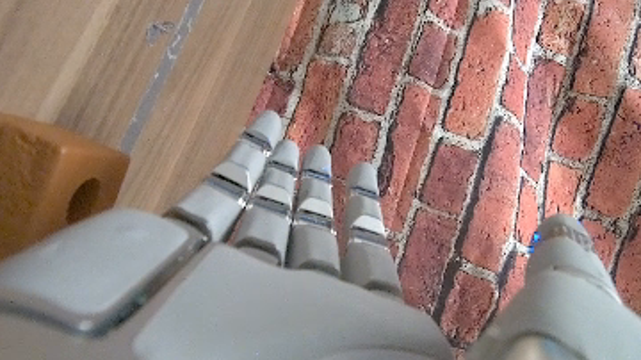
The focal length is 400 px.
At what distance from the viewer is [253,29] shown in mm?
441

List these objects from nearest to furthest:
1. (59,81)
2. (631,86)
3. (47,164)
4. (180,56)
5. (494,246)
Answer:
(47,164)
(59,81)
(180,56)
(494,246)
(631,86)

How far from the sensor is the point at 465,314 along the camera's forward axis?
50.8 cm

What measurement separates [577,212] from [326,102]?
0.410 m

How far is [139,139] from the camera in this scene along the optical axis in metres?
0.286

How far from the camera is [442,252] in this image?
514 millimetres

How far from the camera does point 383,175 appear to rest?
0.532m

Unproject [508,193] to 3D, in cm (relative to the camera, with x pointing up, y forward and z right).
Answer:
(-1.7, 51.3, 25.5)

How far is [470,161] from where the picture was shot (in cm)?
51.8

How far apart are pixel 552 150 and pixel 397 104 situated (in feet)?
0.860

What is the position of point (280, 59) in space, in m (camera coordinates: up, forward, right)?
(0.163, 0.588, -0.056)

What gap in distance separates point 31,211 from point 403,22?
1.688ft

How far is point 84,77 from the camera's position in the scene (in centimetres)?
20.9

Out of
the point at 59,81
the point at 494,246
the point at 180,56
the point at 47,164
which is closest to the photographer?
the point at 47,164

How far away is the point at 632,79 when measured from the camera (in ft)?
1.811

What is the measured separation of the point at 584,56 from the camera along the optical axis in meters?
0.577

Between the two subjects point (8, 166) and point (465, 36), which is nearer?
point (8, 166)

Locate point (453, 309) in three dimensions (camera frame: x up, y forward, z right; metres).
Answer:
(-0.159, 0.512, 0.178)

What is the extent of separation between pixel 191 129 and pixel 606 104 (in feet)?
1.902

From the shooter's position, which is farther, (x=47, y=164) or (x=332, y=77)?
(x=332, y=77)

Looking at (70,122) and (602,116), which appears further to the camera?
(602,116)

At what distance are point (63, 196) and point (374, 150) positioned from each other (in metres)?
0.417

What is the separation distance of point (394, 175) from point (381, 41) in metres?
0.179
